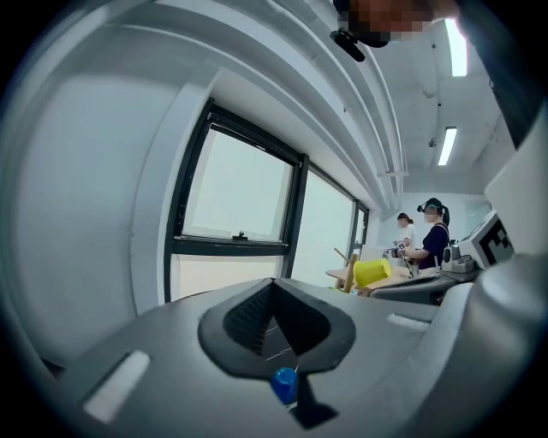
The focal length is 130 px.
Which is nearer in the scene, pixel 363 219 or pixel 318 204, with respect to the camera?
pixel 318 204

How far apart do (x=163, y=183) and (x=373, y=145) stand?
1.634m

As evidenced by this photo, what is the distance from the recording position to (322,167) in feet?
4.402

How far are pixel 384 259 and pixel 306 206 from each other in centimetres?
109.1

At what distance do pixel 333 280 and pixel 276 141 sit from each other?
2206 millimetres

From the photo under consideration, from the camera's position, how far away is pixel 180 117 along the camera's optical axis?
1.093 ft

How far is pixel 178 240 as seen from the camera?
60.6cm

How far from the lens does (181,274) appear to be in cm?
65.9

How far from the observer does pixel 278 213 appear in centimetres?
113.4

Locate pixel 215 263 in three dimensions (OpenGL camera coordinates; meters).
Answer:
(-0.389, -0.310, -0.793)

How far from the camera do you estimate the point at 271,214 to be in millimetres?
1085

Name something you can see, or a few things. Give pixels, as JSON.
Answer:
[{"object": "blue cup", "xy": [285, 386]}]

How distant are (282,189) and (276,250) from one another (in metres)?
0.531

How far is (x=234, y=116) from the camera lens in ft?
2.422

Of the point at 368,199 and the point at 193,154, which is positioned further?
the point at 368,199

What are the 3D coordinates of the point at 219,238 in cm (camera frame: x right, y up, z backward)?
(-35.6, -14.3, -81.0)

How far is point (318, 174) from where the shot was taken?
4.590ft
